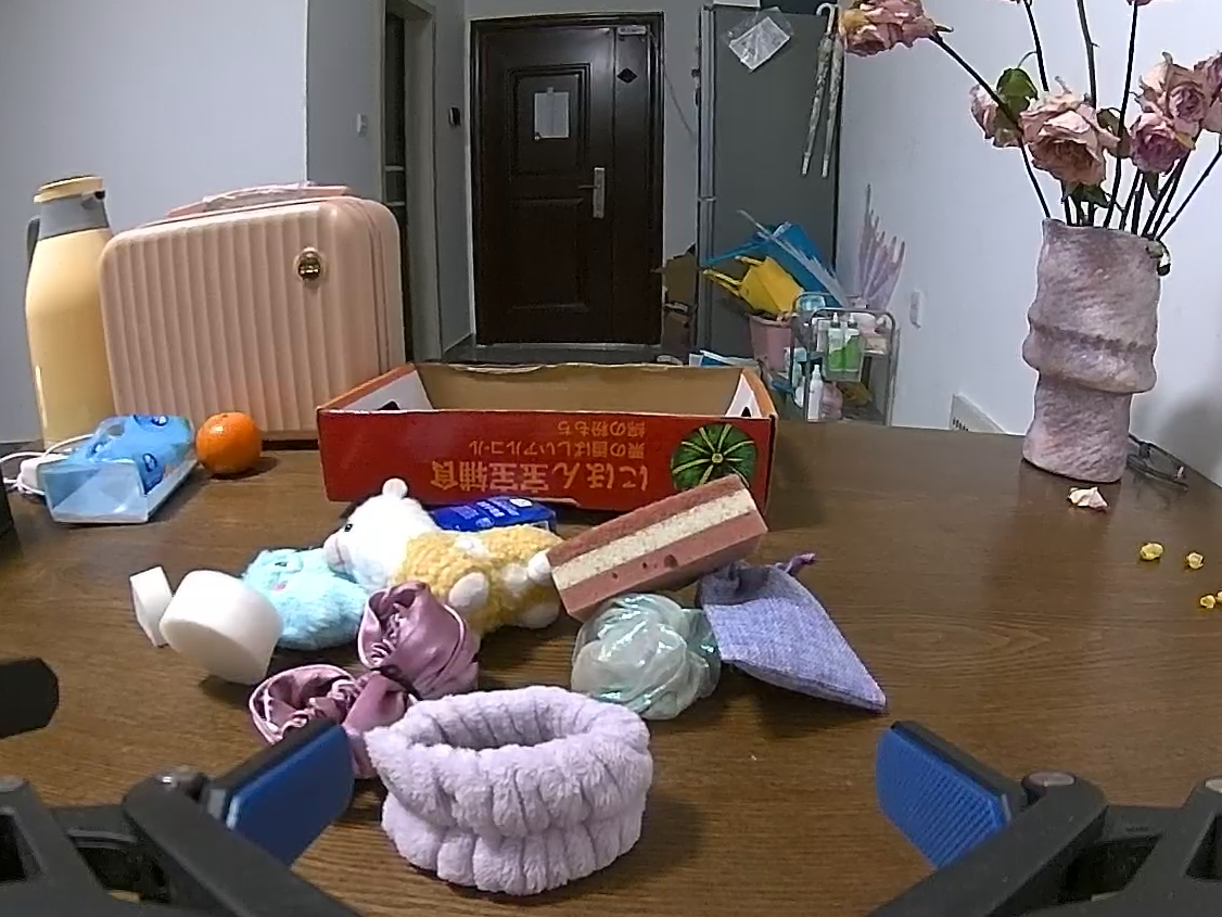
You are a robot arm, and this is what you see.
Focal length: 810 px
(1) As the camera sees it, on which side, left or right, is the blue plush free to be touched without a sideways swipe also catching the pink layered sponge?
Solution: Left.
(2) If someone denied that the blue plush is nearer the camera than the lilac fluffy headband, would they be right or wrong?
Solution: Right.
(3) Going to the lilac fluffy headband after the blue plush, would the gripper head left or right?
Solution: Right.
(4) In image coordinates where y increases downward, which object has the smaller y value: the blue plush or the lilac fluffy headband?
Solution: The blue plush.
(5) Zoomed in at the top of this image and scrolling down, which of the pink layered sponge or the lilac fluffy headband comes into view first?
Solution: The pink layered sponge.
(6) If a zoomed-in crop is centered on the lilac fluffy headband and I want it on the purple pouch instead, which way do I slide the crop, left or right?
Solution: Right.
